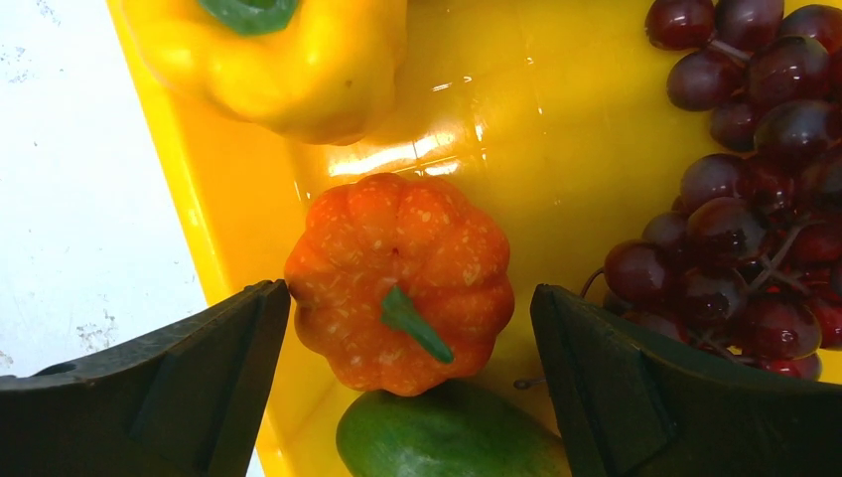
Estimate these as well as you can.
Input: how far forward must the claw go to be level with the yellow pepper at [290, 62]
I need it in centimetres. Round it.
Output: 2 cm from the fingertips.
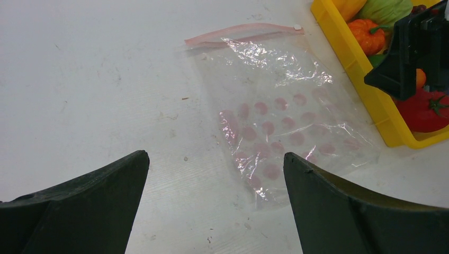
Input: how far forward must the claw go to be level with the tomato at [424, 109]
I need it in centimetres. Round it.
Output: 19 cm from the fingertips.
